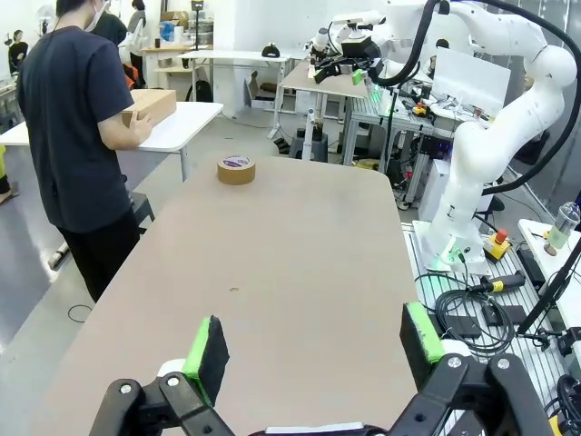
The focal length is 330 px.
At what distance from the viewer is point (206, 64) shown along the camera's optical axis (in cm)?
383.0

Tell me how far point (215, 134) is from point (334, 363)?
3539 millimetres

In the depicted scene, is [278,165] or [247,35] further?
[247,35]

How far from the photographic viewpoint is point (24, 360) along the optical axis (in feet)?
3.783

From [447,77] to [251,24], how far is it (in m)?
2.757

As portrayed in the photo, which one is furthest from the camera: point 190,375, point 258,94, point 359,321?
point 258,94

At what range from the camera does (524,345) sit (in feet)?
2.179

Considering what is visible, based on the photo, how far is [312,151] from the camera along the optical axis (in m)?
2.573

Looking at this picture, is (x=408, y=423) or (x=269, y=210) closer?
(x=408, y=423)

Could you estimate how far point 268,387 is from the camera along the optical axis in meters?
0.442

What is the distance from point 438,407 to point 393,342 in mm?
492

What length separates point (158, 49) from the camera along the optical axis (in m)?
3.827

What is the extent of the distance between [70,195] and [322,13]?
4.465 metres

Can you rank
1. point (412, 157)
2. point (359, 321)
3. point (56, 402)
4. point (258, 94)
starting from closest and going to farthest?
point (56, 402) → point (359, 321) → point (412, 157) → point (258, 94)

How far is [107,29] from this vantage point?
2.963 m

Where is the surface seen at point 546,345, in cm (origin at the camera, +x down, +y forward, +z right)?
(30.4, 58.7, 63.6)

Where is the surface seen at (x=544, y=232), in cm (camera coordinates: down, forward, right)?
(3.7, 97.6, 96.5)

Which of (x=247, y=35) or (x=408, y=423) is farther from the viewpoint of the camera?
(x=247, y=35)

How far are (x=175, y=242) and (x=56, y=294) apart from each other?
141.9cm

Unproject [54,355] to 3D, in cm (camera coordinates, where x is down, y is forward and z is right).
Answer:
(65.7, 122.7, -115.8)

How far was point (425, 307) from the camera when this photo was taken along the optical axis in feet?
2.544

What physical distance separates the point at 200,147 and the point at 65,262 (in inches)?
77.84

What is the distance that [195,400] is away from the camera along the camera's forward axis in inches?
3.50
